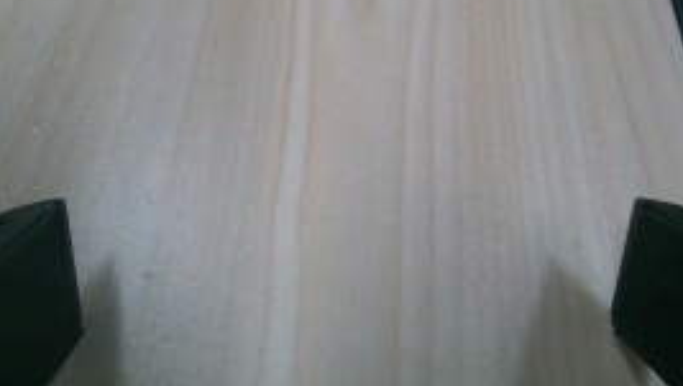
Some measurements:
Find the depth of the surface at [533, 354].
About 4.0 inches.
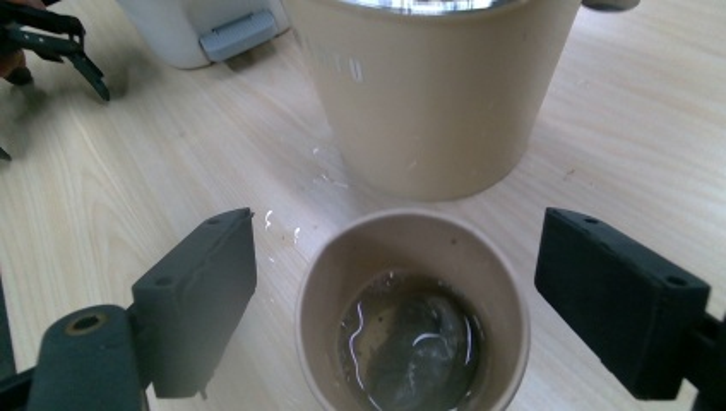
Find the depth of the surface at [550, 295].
About 3.8 inches.
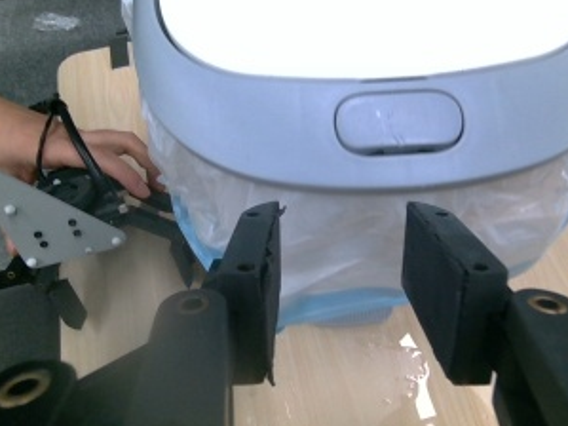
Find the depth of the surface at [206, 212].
About 8.7 inches.
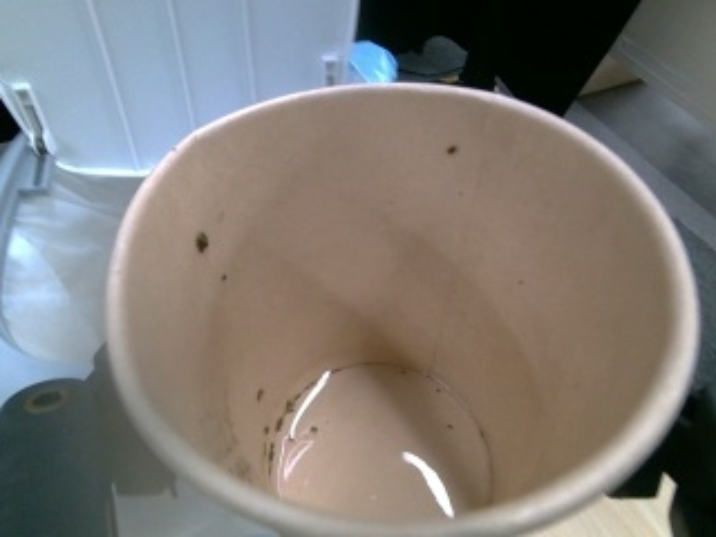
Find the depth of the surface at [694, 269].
About 56.4 inches.
